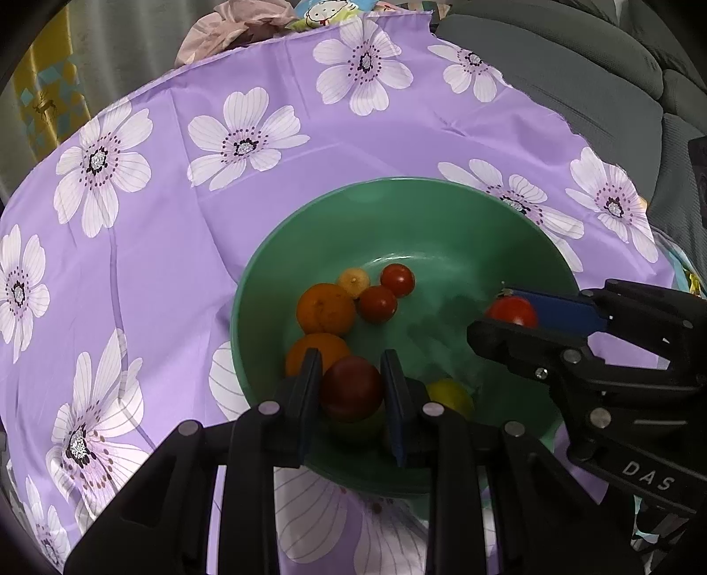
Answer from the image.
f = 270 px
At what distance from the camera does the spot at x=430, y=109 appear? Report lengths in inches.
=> 19.4 inches
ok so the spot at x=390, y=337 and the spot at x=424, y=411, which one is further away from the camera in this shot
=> the spot at x=390, y=337
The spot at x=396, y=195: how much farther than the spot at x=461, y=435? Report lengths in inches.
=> 5.6 inches
